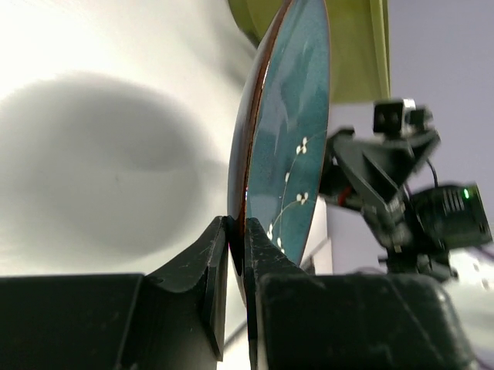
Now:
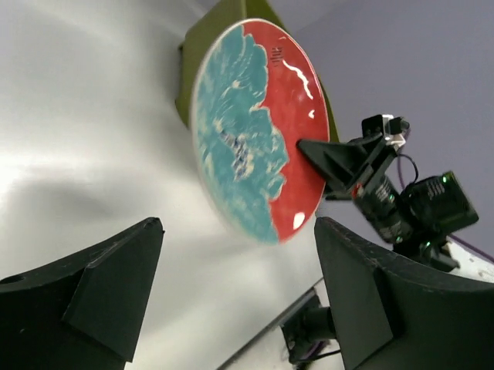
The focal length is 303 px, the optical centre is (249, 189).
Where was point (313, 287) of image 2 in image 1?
[312, 257]
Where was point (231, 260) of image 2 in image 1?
hidden
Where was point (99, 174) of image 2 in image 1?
[112, 63]
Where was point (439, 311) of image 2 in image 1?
on the gripper
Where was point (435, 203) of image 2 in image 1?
moved
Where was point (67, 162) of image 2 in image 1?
[62, 24]
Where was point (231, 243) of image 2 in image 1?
hidden
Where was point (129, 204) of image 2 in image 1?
[147, 123]
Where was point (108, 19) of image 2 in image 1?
out of view
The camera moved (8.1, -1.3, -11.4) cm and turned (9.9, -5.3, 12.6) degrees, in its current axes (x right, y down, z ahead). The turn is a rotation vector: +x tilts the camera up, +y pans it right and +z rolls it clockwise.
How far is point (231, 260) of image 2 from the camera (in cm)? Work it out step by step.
Match in image 1: hidden, so can't triangulate
Estimated depth ≈ 49.5 cm
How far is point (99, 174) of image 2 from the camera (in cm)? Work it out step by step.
Match in image 1: (112, 63)
Lens distortion: small
With the camera's turn undone = (112, 63) rotated by (-9.9, 5.3, -12.6) degrees = (133, 151)
Parallax in x = 133 - 99 = 34 px
Pixels from centre = 133 - 249 = -116 px
Depth = (focal length * move right - pixels from centre * move ahead) / parallax = (303 * 8.1 - (-116) * (-11.4)) / 34 = (2454.3 - 1322.4) / 34 = 1131.9 / 34 = 33.3 cm
